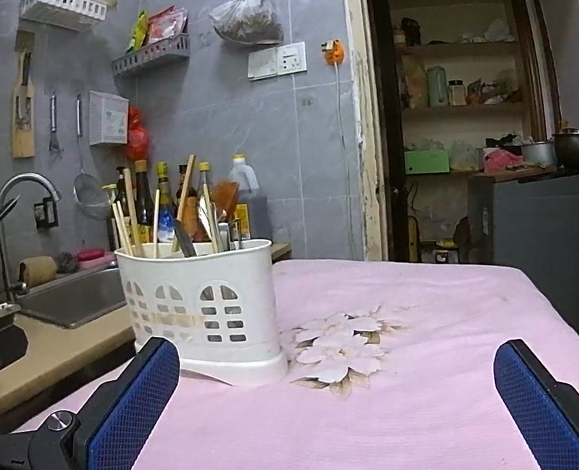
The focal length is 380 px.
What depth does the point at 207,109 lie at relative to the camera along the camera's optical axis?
1080 mm

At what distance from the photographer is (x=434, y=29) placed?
1.943m

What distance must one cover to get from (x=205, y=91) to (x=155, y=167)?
300 mm

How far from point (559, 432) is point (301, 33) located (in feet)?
3.474

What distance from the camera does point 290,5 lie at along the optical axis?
93.1 cm

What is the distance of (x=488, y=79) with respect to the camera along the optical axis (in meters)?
1.875

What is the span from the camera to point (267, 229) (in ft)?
3.348

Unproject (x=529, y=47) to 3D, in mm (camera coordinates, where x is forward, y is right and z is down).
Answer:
(1623, 1321, -1068)

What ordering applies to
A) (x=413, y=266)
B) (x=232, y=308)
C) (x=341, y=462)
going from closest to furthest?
1. (x=341, y=462)
2. (x=232, y=308)
3. (x=413, y=266)

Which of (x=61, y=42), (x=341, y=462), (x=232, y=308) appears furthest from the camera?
(x=61, y=42)

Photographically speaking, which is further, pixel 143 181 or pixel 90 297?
pixel 143 181

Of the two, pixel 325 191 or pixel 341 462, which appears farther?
pixel 325 191

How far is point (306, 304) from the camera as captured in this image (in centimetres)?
54.0

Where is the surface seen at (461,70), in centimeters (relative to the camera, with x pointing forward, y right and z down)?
(193.1, 100.3, -98.7)

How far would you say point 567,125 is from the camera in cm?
143.0

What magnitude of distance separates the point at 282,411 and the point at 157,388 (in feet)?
0.710

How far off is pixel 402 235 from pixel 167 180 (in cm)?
103.8

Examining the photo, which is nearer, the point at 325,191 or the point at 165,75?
the point at 325,191

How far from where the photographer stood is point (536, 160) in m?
1.295

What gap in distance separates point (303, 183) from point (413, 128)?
139.2cm

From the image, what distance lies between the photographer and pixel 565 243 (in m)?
1.070

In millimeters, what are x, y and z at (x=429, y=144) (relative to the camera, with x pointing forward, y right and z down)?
(2084, 820, -539)

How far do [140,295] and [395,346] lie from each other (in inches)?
10.70
